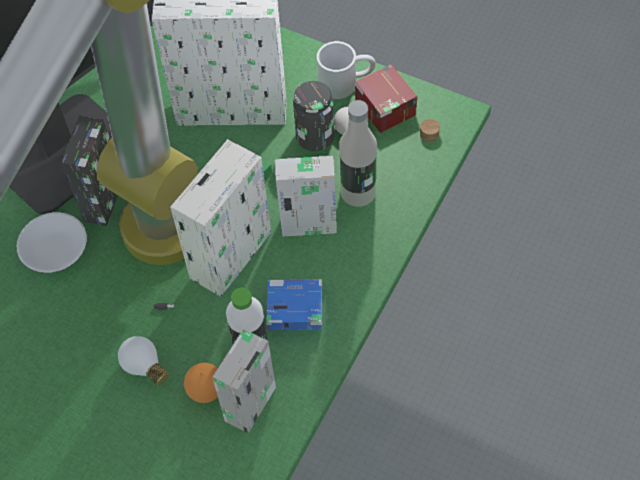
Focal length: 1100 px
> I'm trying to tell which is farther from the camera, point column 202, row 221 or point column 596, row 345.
Point column 596, row 345.
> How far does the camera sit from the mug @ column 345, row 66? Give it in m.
2.0 m.
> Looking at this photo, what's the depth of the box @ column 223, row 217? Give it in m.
1.6 m.
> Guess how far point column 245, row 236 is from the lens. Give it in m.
1.8 m.
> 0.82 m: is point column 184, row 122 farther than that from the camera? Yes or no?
Yes.
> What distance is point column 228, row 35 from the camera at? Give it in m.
1.8 m.
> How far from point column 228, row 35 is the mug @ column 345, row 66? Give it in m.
0.3 m.
